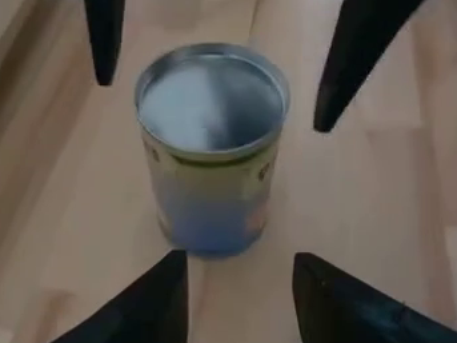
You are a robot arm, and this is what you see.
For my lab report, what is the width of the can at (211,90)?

2.2 in

